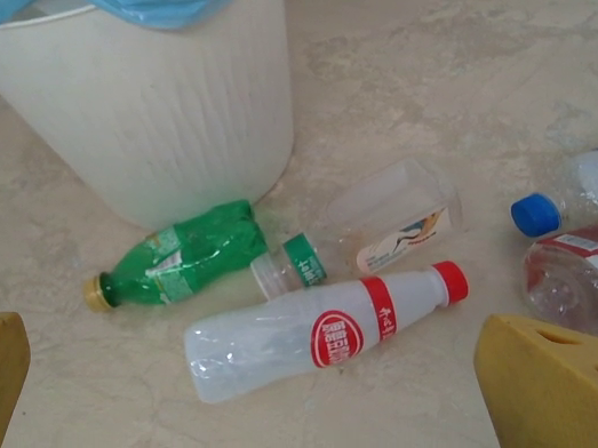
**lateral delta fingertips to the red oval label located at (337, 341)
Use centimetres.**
5.7 cm right

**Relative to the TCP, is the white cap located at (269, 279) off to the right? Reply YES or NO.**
YES

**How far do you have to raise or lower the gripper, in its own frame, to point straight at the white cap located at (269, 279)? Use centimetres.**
15.4 cm down

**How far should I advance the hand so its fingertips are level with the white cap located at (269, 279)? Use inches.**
7.9 in

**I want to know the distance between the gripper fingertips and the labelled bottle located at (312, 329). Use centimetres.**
22.0 cm

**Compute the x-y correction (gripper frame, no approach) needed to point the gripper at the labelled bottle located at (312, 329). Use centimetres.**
4.0 cm right and 15.4 cm down

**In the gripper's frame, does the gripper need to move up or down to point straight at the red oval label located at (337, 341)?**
down

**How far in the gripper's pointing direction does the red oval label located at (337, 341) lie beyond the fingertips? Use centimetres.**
14.7 cm

